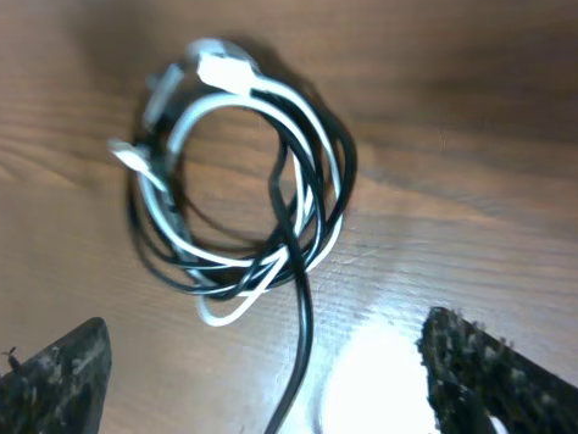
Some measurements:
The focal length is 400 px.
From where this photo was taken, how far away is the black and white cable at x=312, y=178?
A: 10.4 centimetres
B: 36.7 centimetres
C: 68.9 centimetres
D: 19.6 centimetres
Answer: D: 19.6 centimetres
